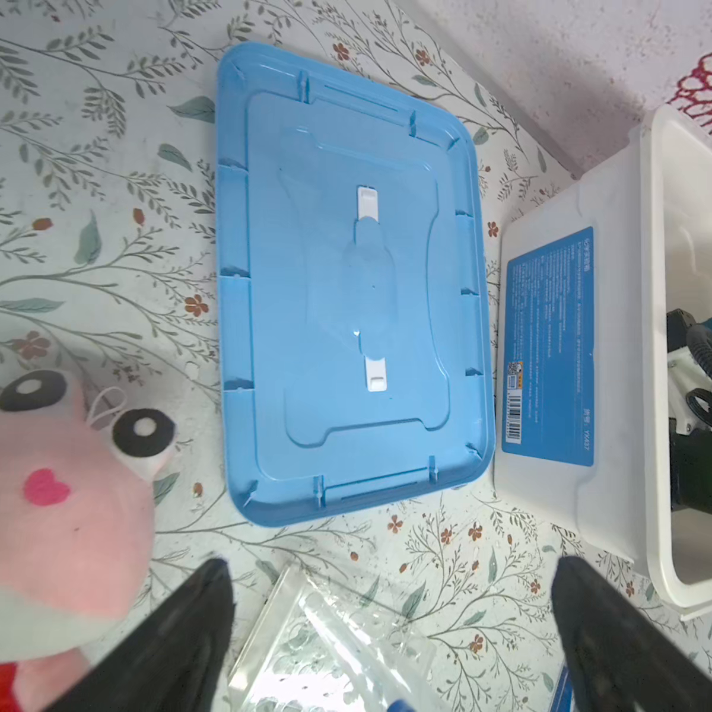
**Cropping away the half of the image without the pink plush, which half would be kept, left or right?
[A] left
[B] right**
[A] left

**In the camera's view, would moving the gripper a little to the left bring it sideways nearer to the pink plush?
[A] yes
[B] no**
[A] yes

